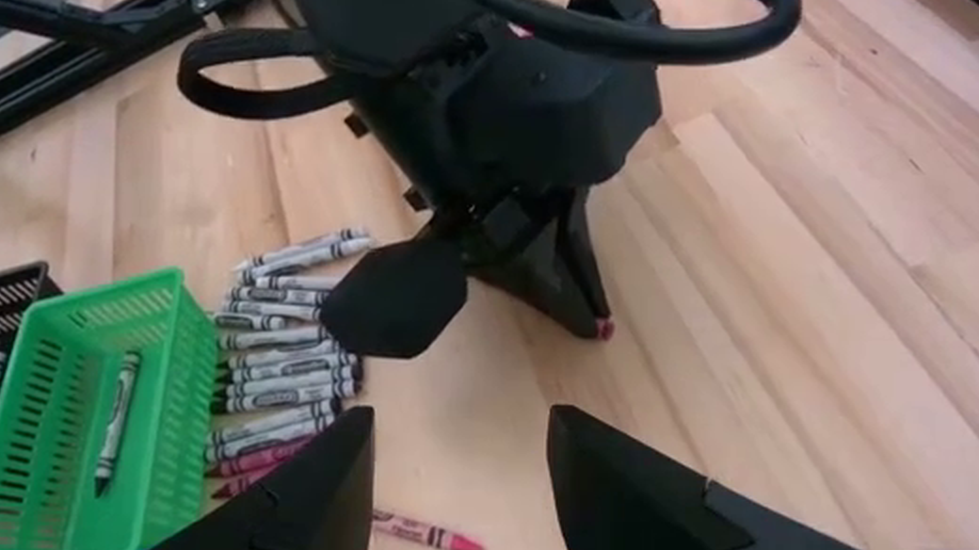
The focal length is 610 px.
To keep a napkin apart from the green basket seen at x=40, y=513, which side of the photo, right or left, should it be placed on?
right
After applying np.flipud to the image, which would appear higher, the grey crayon seen at x=345, y=234 or the maroon crayon seen at x=390, y=524?
the maroon crayon
If the photo were flipped horizontally, which side would the green basket seen at x=40, y=513 be on, left or right?
right
